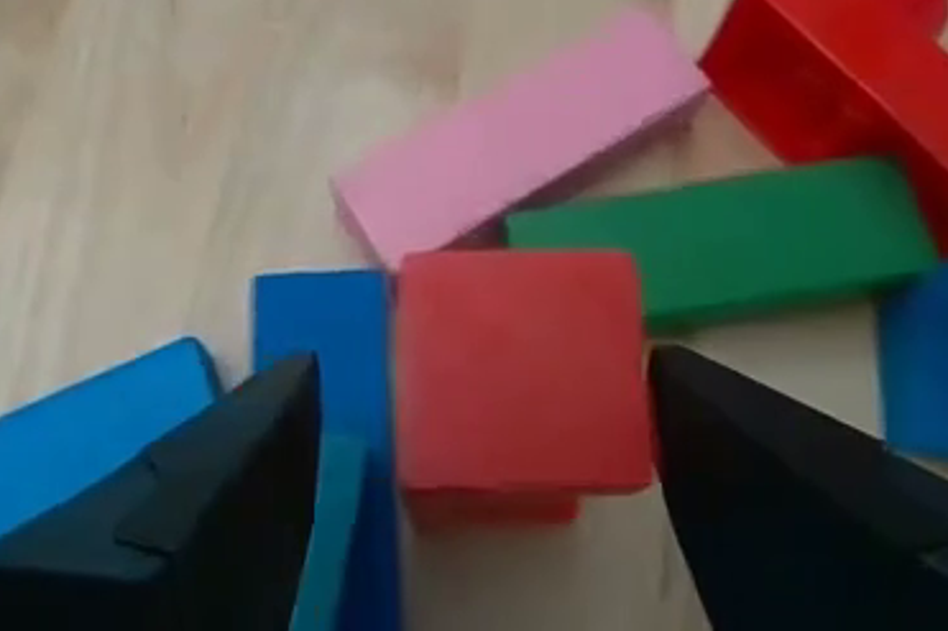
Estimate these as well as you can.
Q1. Suppose you list the objects from nearest to farthest relative to the camera. Is the green bar @ [729, 243] listed later than the red cube @ [522, 371]?
A1. yes

Q2. Rebuilding this photo as paper cutout layers, should the pink bar @ [522, 134] be placed in front of the red cube @ [522, 371]?
A2. no

Q3. If a finger tracing straight across the picture must touch the pink bar @ [522, 134] before the green bar @ [729, 243], does it start from the left or right?
A3. left

Q4. Scanning the photo from its left edge to its right, does the centre come after or before the red studded brick @ [893, 70]?
A4. before

Q5. If the photo were cut vertically halfway between the pink bar @ [522, 134] and the green bar @ [729, 243], would the pink bar @ [522, 134] be on the right or left piece?
A5. left

Q6. If the image is turned a quarter turn counterclockwise, does the red studded brick @ [893, 70] end up lower or higher than the red cube @ [522, 371]?
A6. higher

